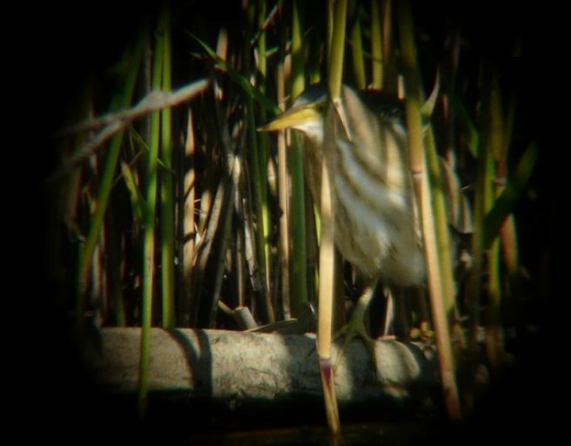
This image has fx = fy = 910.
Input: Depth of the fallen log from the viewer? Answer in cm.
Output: 79.8
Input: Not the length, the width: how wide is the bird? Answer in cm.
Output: 9.9
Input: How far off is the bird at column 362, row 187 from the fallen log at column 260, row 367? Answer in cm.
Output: 22.1
